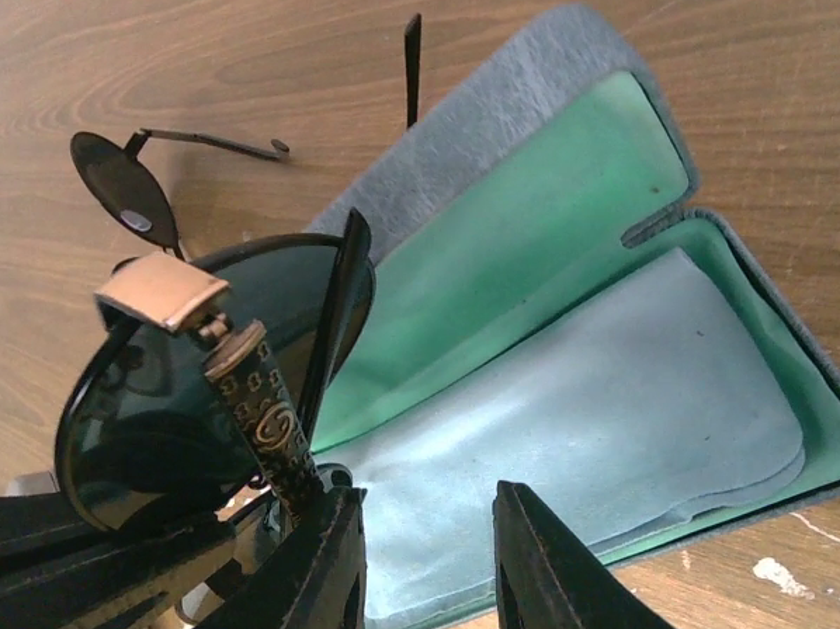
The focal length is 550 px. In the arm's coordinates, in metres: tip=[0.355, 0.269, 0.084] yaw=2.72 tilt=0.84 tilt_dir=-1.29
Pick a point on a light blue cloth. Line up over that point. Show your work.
Light blue cloth: pixel (592, 407)
Where the gripper would land: (566, 476)
Gap right in the image ≈ 0.008 m
Gap up in the image ≈ 0.018 m
Image right, in the arm's axes = (cos(yaw), sin(yaw)) = (cos(2.72), sin(2.72)) = (-0.912, 0.409)
Image up, in the arm's axes = (-sin(yaw), cos(yaw)) = (-0.409, -0.912)
Move = gap right × image right + gap up × image up = 0.008 × (-0.912, 0.409) + 0.018 × (-0.409, -0.912) = (-0.015, -0.013) m
New position = tip + move = (0.355, 0.269) + (-0.015, -0.013) = (0.340, 0.256) m
Length of the move = √((-0.015)² + (-0.013)²) = 0.01985 m
Lined up before moving (within 0.02 m)? 0.01985 < 0.02, so yes
